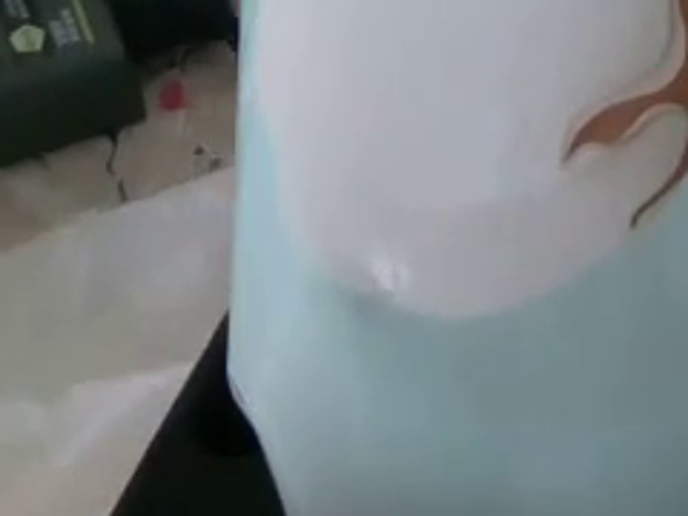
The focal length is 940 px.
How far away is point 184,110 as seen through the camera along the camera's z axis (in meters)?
0.295

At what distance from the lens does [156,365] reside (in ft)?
0.687

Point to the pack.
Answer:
(546, 127)

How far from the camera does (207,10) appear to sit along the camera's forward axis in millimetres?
290

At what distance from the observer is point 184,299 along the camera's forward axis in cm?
22.2

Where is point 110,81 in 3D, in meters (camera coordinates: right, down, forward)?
(-0.064, -0.050, 0.274)

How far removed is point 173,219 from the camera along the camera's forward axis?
9.53 inches

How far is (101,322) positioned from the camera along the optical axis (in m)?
0.229

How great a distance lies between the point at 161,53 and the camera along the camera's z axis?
29.3 centimetres

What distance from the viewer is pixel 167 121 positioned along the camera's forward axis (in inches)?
11.59
